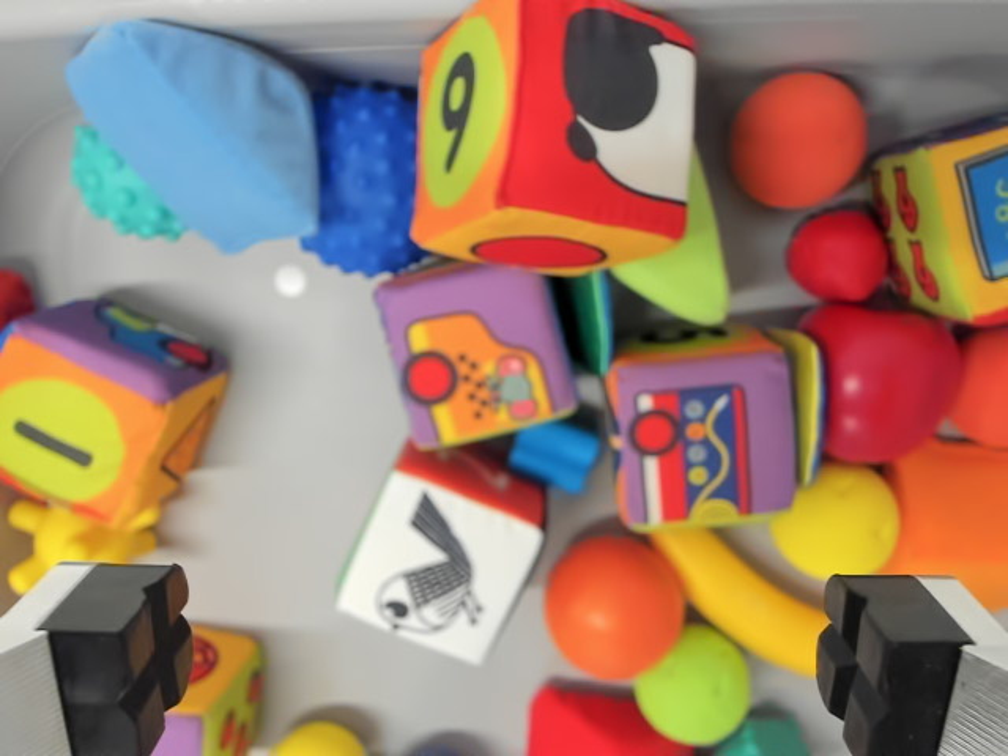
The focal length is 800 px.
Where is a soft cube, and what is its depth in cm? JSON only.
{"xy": [545, 134], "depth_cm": 25.5}
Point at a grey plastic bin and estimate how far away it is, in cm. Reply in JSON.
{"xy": [317, 427], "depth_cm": 44.5}
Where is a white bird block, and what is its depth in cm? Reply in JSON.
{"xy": [448, 569], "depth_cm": 37.7}
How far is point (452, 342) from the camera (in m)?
0.35
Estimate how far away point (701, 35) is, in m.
0.32
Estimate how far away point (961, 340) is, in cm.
40.1
